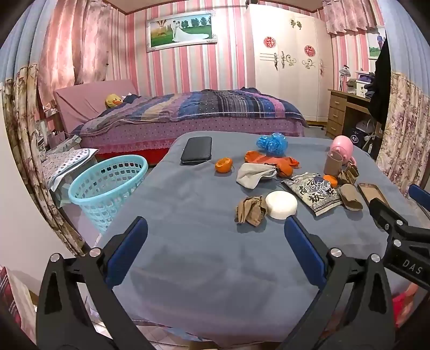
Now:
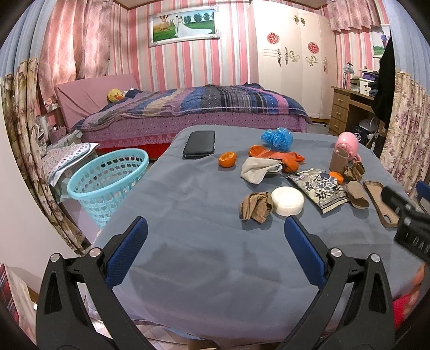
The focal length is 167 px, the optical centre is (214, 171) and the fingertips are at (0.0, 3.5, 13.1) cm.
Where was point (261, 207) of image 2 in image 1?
[255, 211]
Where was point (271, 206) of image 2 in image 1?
[265, 210]
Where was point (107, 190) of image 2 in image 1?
[107, 195]
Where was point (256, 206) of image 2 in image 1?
[250, 210]
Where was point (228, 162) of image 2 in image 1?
[225, 167]
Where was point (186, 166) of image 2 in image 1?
[184, 172]
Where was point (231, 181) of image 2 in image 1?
[227, 186]
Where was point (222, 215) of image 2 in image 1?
[219, 218]
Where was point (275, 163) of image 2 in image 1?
[270, 168]
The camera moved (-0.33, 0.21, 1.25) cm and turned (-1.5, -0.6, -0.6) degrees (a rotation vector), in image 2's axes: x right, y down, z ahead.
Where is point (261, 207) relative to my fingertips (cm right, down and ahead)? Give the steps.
Same point in image 1: (255, 211)
Lens distortion: small
Corrected for the turn = (255, 211) rotated by (1.5, 0.6, 0.6) degrees = (256, 207)
Disparity in x = 256 − 261 = -5 px, too small to triangulate
Depth ≈ 23.1 cm
Right of the camera ≈ 6.7 cm
Down from the camera ≈ 5.2 cm
From the fingertips = (right, down, depth) − fingertips = (6.7, 5.2, 23.1) − (0.0, 3.5, 13.1) = (6.7, 1.7, 10.0) cm
Would closing now pinch that exact spot? no
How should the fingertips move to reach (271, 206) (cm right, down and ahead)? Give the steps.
Same point in image 1: (265, 210)
Lens distortion: small
Corrected for the turn = (265, 210) rotated by (1.5, 0.6, 0.6) degrees = (266, 206)
Disparity in x = 266 − 271 = -5 px, too small to triangulate
Depth ≈ 23.1 cm
Right of the camera ≈ 8.3 cm
Down from the camera ≈ 5.2 cm
From the fingertips = (right, down, depth) − fingertips = (8.3, 5.2, 23.1) − (0.0, 3.5, 13.1) = (8.3, 1.7, 10.0) cm
Would closing now pinch that exact spot? no
